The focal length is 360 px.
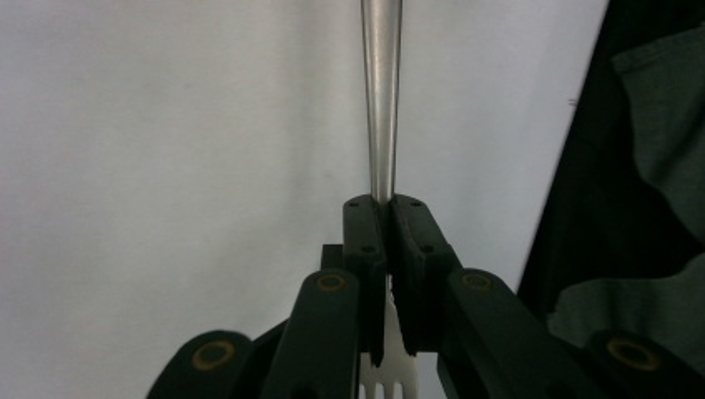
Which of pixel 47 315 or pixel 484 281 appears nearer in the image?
pixel 484 281

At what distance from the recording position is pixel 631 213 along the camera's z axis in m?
0.22

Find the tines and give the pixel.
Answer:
[388,369]

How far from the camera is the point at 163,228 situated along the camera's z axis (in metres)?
0.12

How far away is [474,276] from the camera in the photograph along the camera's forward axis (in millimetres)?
69

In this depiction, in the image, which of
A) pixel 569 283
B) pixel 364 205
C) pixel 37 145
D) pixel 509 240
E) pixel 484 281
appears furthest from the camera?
pixel 569 283

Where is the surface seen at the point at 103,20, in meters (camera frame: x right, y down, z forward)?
(-0.081, -0.058, 0.117)

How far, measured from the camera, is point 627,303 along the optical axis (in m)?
0.20

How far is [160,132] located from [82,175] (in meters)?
0.03

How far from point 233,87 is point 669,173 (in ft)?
0.82

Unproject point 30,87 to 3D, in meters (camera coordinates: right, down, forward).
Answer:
(-0.102, -0.036, 0.113)

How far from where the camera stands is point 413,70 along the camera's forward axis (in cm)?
13.6

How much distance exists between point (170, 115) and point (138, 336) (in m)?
0.07

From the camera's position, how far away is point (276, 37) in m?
0.13

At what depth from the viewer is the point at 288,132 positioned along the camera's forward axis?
0.13m

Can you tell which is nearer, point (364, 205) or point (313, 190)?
point (364, 205)

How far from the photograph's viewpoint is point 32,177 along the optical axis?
0.11 m

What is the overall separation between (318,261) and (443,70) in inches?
3.41
